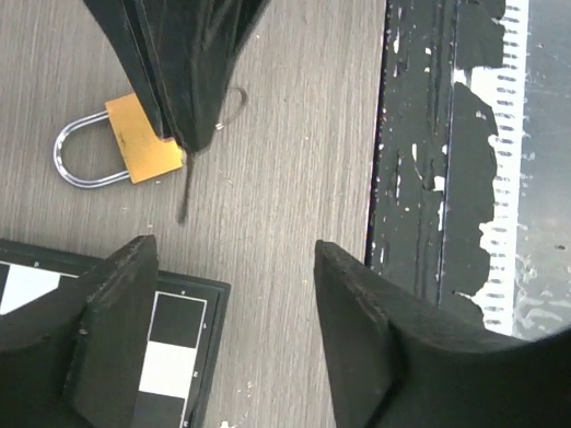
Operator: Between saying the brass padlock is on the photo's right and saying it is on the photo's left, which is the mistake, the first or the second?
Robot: the first
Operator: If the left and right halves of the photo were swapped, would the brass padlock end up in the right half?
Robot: yes
